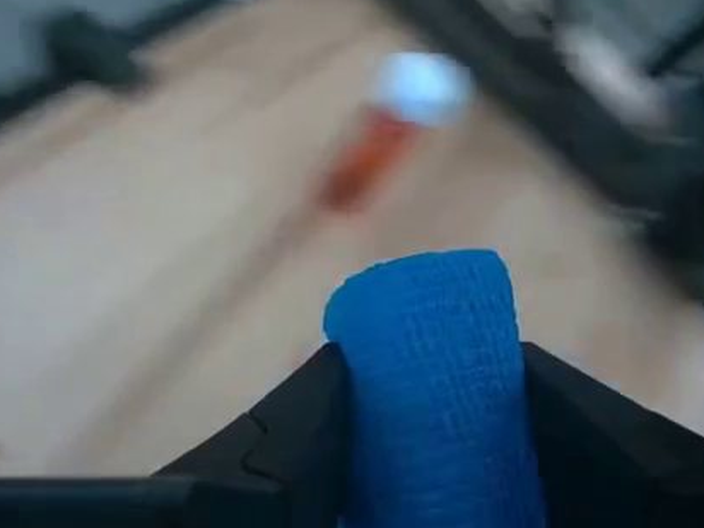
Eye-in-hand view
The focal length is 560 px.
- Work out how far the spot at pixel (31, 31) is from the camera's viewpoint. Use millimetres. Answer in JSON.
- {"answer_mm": 308}
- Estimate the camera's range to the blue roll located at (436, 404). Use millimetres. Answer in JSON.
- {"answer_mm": 86}
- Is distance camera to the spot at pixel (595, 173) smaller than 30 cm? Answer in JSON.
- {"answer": false}
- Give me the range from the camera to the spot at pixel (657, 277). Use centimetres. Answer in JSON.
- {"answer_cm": 42.6}
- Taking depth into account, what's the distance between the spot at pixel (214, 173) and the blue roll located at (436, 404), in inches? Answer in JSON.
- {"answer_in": 10.1}
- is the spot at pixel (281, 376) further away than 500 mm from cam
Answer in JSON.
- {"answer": false}
